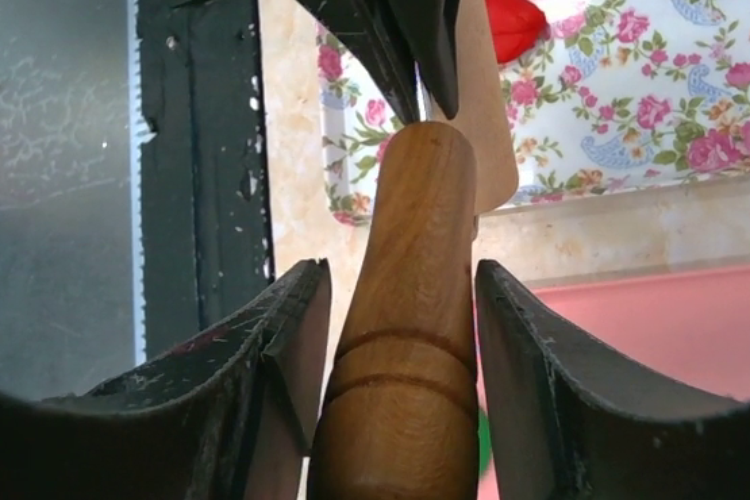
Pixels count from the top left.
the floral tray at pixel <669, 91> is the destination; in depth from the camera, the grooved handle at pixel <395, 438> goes farther
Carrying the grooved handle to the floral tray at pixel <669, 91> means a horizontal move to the right in the frame.
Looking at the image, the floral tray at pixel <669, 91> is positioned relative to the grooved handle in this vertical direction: up.
